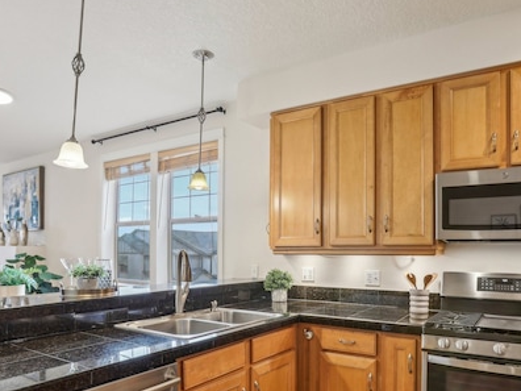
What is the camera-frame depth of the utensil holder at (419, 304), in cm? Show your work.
Edges: (419, 289), (419, 318)
Actual size across the view ≈ 18.7 cm
Size in the image = 318 - 289 = 29 px
Focal length ≈ 390 px
Depth = focal length × actual size / size in the image = 390 × 18.7 / 29 = 251.5 cm
